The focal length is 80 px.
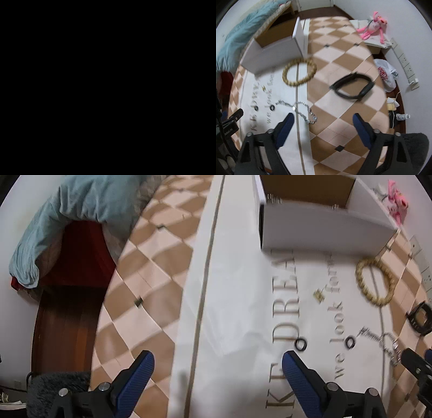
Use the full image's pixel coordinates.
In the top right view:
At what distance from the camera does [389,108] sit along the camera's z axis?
456 millimetres

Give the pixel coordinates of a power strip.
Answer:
(405, 63)

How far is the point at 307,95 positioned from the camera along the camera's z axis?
0.531ft

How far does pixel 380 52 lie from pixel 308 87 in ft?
2.763

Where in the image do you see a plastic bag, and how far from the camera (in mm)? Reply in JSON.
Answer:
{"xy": [386, 75], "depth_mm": 428}

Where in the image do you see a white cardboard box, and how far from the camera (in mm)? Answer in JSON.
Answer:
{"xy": [272, 52], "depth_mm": 146}

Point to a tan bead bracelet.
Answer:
(299,72)

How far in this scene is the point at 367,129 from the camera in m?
0.068

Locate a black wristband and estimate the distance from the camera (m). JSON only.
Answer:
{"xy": [352, 86], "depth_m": 0.159}

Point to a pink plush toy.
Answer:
(373, 27)

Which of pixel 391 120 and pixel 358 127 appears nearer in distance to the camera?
pixel 358 127

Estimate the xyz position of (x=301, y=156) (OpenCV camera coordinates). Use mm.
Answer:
(-43, 130, 124)

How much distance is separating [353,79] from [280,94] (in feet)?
0.516

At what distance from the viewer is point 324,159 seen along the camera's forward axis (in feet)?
0.393

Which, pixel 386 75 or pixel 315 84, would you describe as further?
pixel 386 75

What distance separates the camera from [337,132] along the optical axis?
0.444ft

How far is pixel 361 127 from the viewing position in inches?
3.03

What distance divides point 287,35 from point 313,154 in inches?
13.18

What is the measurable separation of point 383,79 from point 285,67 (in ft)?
1.865

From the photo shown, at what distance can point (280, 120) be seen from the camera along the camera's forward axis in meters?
0.151

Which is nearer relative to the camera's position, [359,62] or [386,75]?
[359,62]

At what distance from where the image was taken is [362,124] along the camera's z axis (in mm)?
78

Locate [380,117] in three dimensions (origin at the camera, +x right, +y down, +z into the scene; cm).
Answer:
(11.4, 5.3, 13.3)
